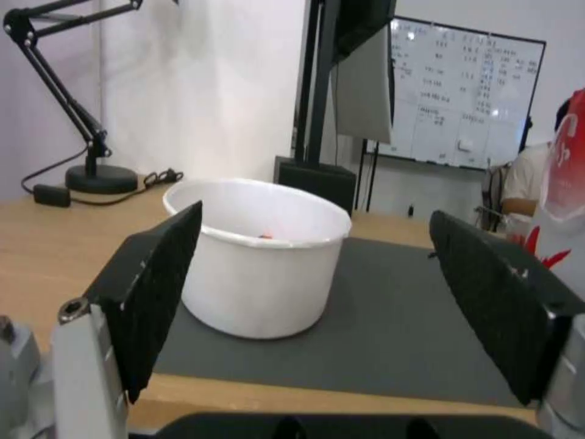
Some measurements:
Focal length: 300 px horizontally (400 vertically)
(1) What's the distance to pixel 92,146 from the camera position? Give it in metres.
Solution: 0.648 metres.
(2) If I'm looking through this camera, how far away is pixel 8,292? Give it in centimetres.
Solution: 31.4 centimetres.
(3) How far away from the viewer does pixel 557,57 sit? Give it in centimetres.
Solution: 279.7 centimetres.
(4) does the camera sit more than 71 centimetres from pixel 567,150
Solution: Nope.
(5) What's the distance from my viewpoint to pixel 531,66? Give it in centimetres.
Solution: 278.3 centimetres.
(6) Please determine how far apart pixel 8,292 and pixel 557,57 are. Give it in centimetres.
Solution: 395.9 centimetres.
